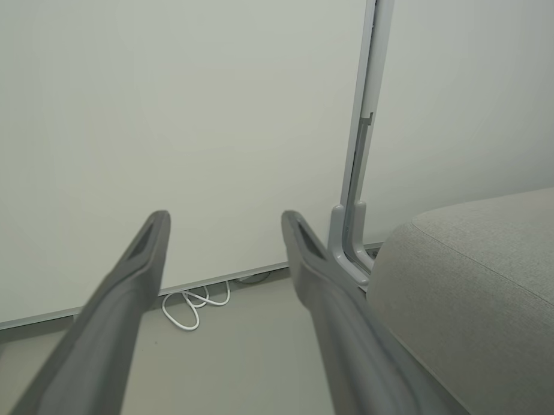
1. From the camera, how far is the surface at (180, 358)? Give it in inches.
26.1in
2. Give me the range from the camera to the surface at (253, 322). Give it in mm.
779mm
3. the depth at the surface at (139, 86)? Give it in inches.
21.5in
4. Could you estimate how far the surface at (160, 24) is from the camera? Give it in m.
0.521m
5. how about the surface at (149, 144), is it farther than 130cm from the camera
No
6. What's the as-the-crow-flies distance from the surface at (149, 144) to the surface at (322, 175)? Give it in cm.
46.0cm
